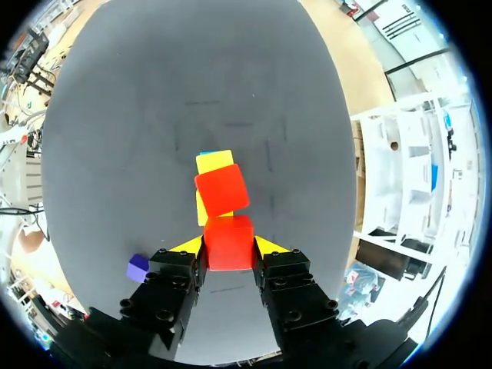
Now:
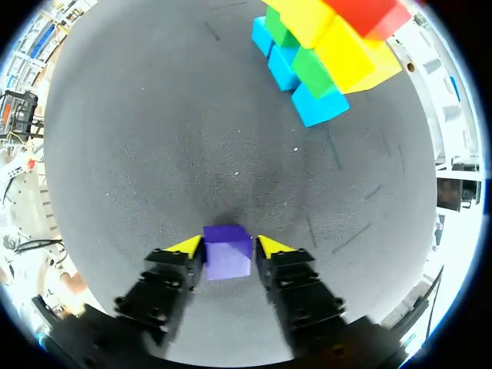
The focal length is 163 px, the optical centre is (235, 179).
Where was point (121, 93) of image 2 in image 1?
[110, 161]
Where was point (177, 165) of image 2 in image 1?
[137, 227]
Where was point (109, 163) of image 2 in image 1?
[98, 206]
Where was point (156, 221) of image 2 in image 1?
[122, 248]
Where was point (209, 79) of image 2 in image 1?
[163, 185]
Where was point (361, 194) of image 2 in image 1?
[236, 271]
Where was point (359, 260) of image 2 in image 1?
[232, 303]
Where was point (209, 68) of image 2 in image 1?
[165, 177]
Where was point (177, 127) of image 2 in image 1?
[140, 208]
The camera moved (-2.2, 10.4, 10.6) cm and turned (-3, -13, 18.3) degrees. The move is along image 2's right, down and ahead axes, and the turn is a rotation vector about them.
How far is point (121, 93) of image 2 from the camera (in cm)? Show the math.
In image 1: (110, 161)
Lens distortion: too large to triangulate
Depth by eye: about 11.8 cm
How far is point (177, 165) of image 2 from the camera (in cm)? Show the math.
In image 1: (137, 227)
Lens distortion: too large to triangulate
Depth by eye: about 12.1 cm
